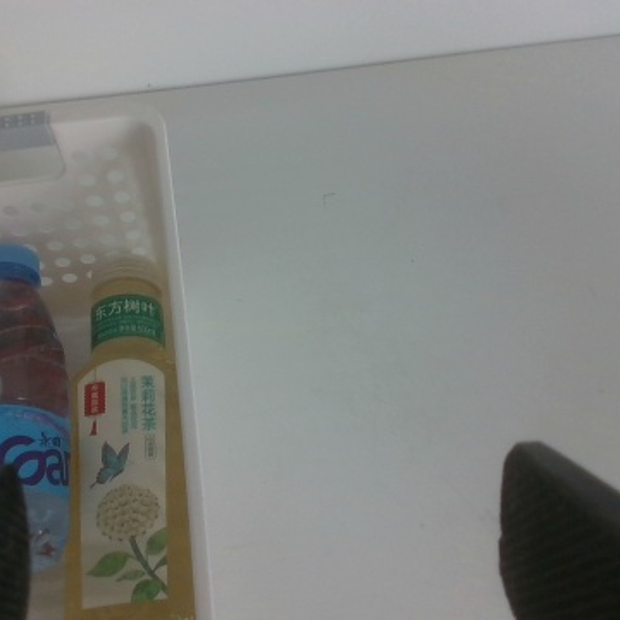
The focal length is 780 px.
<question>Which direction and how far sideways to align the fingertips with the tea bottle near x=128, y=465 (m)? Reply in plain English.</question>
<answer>Measured sideways from the fingers, the position of the tea bottle near x=128, y=465 is 0.056 m to the left.</answer>
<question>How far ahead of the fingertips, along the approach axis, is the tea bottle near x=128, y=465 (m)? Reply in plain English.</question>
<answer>The forward distance from the fingertips along the tool axis to the tea bottle near x=128, y=465 is 0.200 m.</answer>
